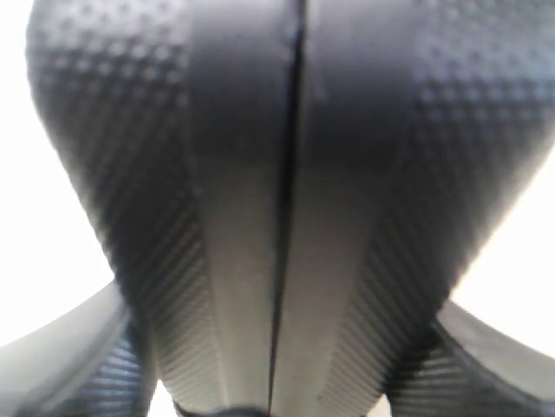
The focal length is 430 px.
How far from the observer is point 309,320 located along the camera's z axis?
7.6 cm

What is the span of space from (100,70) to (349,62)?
0.093ft

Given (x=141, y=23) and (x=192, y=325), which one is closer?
(x=141, y=23)

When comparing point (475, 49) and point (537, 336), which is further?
point (537, 336)

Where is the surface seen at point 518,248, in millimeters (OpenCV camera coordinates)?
(135, 33, 241)

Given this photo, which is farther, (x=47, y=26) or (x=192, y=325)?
(x=192, y=325)

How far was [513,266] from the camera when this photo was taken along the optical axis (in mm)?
235

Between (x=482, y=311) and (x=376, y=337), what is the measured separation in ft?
0.577

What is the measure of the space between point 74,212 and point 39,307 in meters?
0.097

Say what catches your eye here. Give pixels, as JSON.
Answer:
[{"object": "black case", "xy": [286, 174]}]

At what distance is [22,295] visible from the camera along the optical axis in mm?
369

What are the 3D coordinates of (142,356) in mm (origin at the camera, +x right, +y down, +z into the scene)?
(-26, 32, 84)

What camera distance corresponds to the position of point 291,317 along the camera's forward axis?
0.248 ft

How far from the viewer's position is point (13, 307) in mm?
364

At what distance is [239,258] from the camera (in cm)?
6.6

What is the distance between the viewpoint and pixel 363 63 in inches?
1.92

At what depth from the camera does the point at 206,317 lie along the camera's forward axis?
77mm

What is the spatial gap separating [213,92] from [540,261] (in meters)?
0.241
